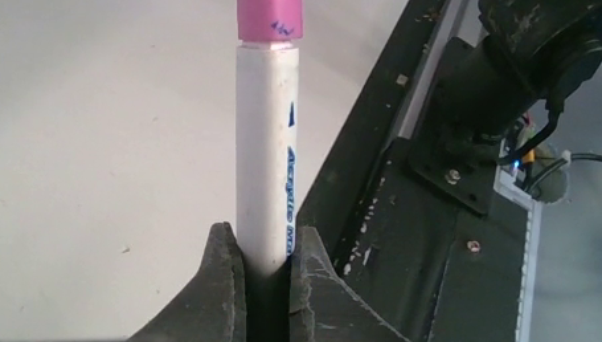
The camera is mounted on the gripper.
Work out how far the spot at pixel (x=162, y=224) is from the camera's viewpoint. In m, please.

0.306 m.

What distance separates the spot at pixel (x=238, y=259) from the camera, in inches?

4.5 in.

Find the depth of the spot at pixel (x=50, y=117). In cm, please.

31.3 cm.

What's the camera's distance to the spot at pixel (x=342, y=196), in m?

0.387 m.

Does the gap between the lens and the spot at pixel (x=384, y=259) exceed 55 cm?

No.

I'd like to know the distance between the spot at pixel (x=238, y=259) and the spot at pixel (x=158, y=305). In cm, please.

18.1 cm.

